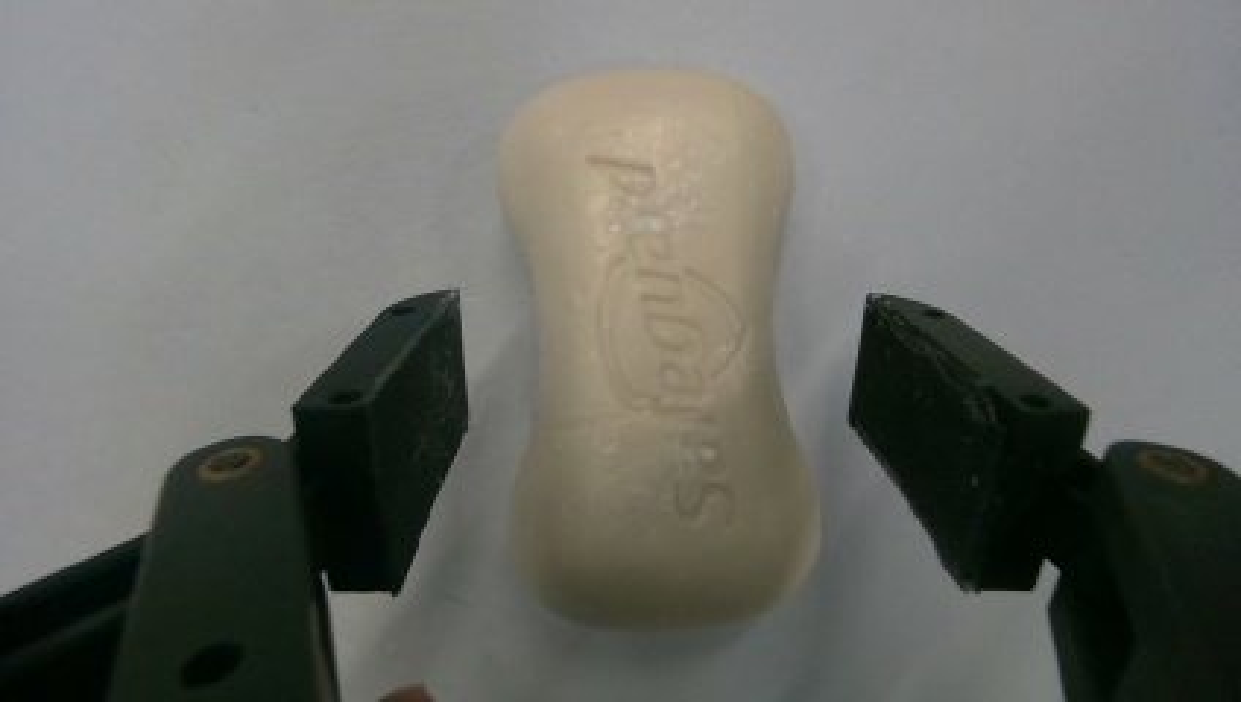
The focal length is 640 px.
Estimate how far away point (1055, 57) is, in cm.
13.7
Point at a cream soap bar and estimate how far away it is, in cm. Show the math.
Location: (665, 504)
Edge pixels: (650, 71), (669, 627)
Apparent size = sqrt((669 - 650)^2 + (627 - 71)^2) = 556 px
True size: about 9.0 cm
Depth = focal length * true size / apparent size = 640 * 9.0 / 556 = 10.4 cm
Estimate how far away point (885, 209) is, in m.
0.133
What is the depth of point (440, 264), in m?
0.128
